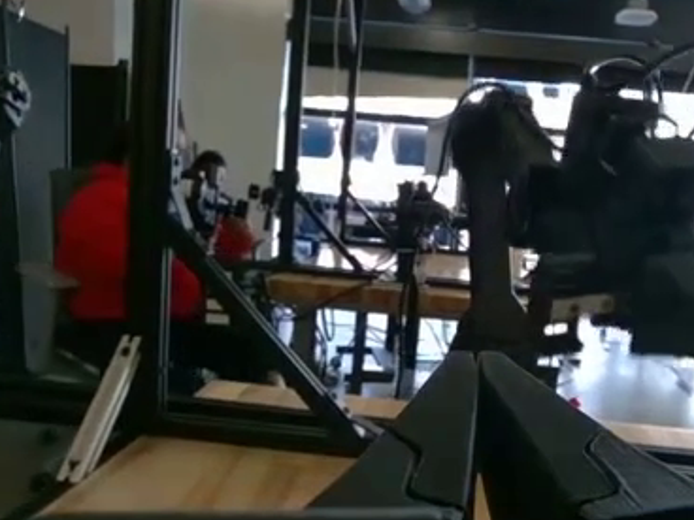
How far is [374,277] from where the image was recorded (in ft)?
5.791

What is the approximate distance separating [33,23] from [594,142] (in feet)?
11.469

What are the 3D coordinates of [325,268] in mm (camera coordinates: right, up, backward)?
(-57, -26, -1830)

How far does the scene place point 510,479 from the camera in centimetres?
8.0

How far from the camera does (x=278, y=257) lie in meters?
1.922

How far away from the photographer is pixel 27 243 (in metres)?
3.209

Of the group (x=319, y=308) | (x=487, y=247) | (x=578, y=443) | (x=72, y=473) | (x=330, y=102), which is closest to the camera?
(x=578, y=443)

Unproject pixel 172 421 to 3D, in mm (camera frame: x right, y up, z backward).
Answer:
(-180, -170, -667)

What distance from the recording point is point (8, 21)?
3.072 m

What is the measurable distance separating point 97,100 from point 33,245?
0.958 metres

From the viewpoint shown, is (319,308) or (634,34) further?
(634,34)

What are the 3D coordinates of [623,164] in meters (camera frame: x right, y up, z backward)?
(0.171, 0.059, -0.362)

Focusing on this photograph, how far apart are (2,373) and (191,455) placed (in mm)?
275

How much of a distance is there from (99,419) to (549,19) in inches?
151.47

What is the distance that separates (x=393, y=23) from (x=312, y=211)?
233.7cm

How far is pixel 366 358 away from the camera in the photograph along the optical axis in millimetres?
2949

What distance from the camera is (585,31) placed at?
3.697 meters

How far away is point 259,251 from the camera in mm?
2071

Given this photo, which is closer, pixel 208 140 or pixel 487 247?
pixel 487 247

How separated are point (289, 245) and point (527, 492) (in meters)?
1.939

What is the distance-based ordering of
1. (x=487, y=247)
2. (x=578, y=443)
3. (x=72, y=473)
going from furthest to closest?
(x=487, y=247) > (x=72, y=473) > (x=578, y=443)

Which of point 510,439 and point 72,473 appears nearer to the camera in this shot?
point 510,439

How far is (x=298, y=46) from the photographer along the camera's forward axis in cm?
197.2
